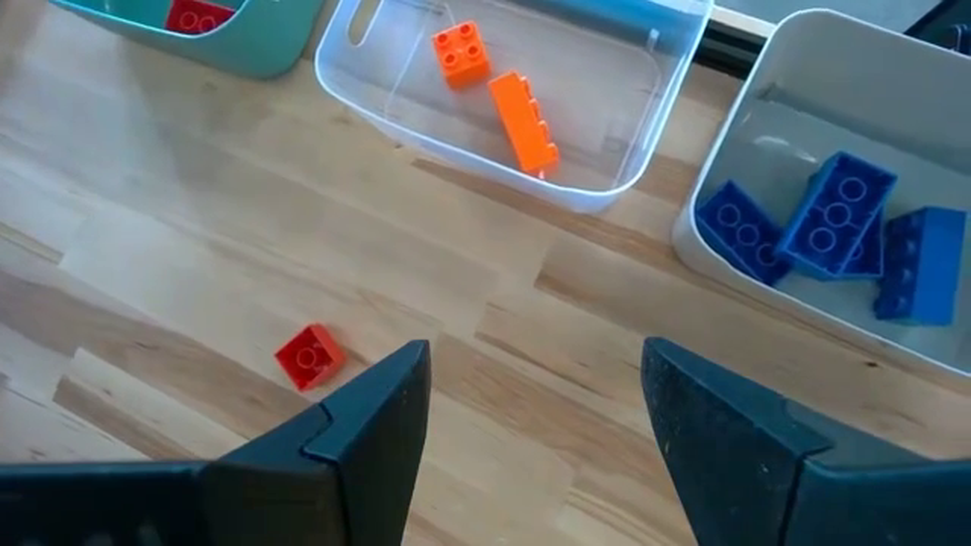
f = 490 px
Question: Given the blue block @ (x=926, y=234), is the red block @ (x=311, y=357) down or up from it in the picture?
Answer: down

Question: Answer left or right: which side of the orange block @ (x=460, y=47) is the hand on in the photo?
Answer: right

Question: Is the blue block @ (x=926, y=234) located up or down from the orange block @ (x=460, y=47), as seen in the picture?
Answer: down

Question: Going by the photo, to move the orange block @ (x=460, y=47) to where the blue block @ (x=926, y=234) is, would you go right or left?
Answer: right

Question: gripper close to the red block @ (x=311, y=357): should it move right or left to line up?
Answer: left

